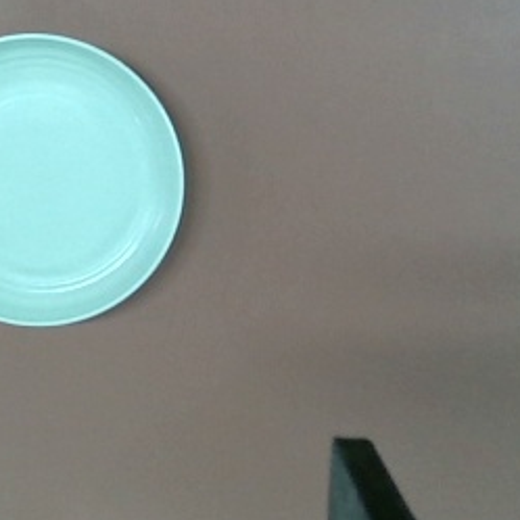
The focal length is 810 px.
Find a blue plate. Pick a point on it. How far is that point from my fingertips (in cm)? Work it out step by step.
Where the fingertips would meet: at (100, 456), depth ≈ 16.4 cm
Blue plate: at (34, 157), depth ≈ 56.3 cm
Ahead = object depth − fingertip depth = 56.3 − 16.4 = 39.9 cm
Right of the fingertips ≈ -7.2 cm
Down from the fingertips ≈ -6.3 cm
Distance = √(ahead² + right² + down²) = √(39.9² + (-7.2)² + (-6.3)²) = 41.0 cm
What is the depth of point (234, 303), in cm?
57.7
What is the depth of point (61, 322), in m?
0.56
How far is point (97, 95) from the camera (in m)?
0.55
